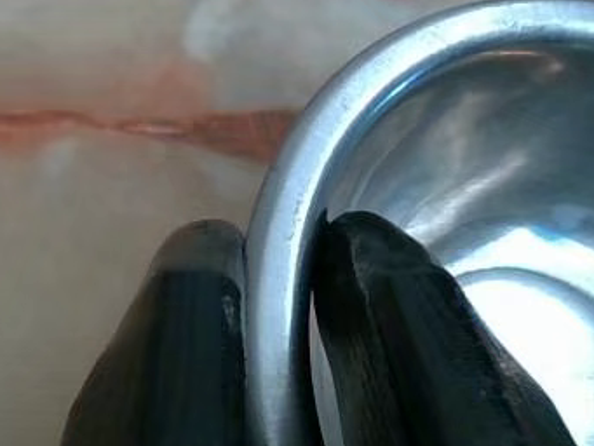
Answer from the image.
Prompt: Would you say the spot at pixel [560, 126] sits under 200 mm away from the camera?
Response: yes

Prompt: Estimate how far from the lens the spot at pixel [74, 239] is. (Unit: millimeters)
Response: 141 mm

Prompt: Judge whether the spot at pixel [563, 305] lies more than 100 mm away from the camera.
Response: yes

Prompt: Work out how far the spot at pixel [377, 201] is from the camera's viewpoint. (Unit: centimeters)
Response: 13.0 cm

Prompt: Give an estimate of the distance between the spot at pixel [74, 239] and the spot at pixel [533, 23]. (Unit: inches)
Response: 3.6 in

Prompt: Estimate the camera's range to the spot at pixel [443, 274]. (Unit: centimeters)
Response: 7.9 cm

